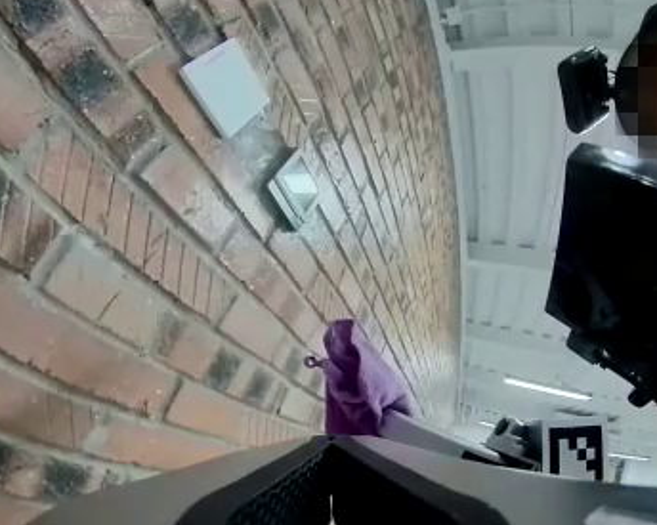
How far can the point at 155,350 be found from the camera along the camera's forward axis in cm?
25.5

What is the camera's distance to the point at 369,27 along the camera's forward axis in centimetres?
52.8

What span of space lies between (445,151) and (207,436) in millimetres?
1265

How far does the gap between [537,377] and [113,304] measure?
13.788 feet

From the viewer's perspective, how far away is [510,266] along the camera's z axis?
2.012 m

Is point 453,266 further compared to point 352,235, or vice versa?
point 453,266

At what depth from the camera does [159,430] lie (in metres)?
0.258

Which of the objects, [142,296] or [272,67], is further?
[272,67]

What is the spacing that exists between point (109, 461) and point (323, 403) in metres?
0.412

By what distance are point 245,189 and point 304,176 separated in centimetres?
10.4

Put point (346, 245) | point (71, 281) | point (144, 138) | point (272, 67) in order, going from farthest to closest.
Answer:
point (346, 245) > point (272, 67) > point (144, 138) > point (71, 281)

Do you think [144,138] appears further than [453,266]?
No

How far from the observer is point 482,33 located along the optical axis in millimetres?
1088

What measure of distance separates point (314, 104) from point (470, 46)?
1.185 metres

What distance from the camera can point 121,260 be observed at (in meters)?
0.223

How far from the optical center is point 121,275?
0.224m

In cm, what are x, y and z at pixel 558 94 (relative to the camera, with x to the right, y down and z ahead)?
(115.1, -85.6, 112.4)

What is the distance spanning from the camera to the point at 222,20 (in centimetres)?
26.5

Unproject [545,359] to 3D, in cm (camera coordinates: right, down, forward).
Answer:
(241.3, 104.9, 267.2)

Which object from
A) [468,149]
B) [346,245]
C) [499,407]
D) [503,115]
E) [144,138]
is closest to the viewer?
[144,138]

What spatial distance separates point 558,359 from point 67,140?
12.373 ft

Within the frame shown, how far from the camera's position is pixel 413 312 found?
1.020 m

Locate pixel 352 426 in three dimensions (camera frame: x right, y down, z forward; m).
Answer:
(0.021, 0.137, 0.218)
